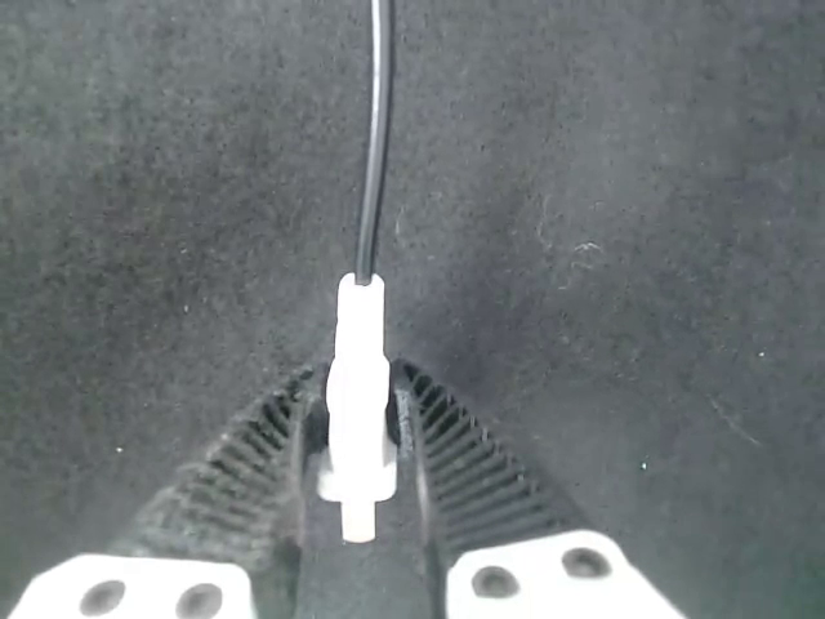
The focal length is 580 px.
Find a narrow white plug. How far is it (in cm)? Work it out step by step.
Position in the image: (356, 477)
Edges: (352, 540), (375, 274)
Apparent span = √((375 - 352)² + (540 - 274)²) = 267 px
Actual span ≈ 5.6 cm
Distance from the camera = focal length · actual span / apparent span = 580 · 5.6 / 267 = 12.2 cm
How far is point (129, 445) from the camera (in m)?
0.154
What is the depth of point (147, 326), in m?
0.150
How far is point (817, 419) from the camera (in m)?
0.154
